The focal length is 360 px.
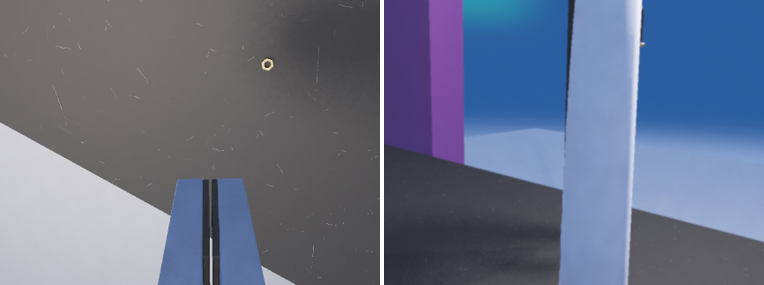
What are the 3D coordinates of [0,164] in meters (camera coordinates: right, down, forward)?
(-0.644, 0.078, 1.269)

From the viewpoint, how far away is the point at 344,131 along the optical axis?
1.183 feet

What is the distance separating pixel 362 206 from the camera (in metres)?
0.405

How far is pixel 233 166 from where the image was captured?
385mm

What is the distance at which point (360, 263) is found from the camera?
45.0cm

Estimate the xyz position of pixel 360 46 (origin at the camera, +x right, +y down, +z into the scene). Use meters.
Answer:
(0.152, -0.085, 0.320)

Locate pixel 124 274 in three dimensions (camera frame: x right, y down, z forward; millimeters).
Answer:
(-277, 564, 1521)

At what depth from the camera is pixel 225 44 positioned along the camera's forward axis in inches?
12.78

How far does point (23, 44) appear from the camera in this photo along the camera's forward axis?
332 millimetres

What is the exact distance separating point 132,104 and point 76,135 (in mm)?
69

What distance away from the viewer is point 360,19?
1.016 ft

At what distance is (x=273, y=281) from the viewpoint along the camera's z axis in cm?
152.0

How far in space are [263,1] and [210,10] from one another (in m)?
0.044

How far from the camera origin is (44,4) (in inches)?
12.43
